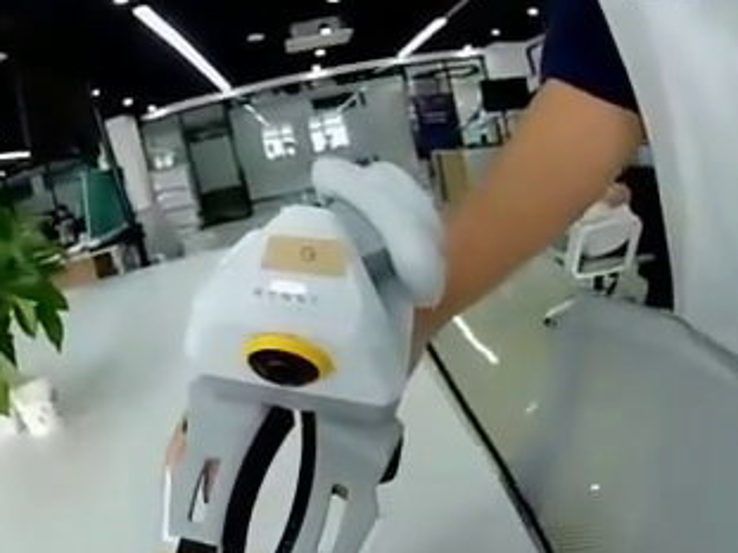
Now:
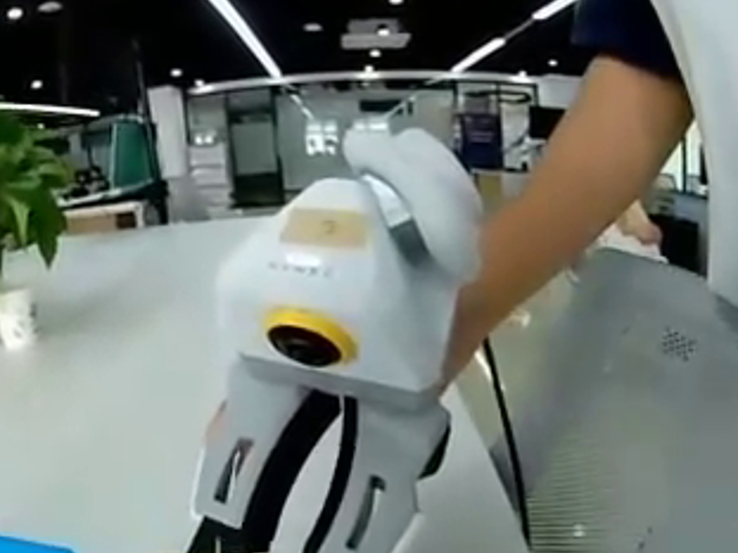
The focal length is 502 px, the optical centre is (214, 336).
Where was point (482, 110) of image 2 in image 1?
[434, 91]
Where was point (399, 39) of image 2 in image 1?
[342, 34]
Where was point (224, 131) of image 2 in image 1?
[182, 152]
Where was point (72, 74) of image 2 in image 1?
[31, 128]
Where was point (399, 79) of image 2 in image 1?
[348, 73]
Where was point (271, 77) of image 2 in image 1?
[221, 91]
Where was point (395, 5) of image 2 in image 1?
[334, 4]
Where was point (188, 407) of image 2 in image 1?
hidden
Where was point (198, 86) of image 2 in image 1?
[151, 112]
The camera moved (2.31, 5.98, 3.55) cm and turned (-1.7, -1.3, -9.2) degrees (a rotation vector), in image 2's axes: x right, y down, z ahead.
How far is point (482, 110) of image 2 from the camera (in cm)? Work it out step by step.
Same point in image 1: (434, 91)
Lens distortion: too large to triangulate
Estimated depth ≈ 480.4 cm
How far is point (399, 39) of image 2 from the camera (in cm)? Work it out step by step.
Same point in image 1: (342, 34)
Lens distortion: too large to triangulate
Estimated depth ≈ 452.7 cm
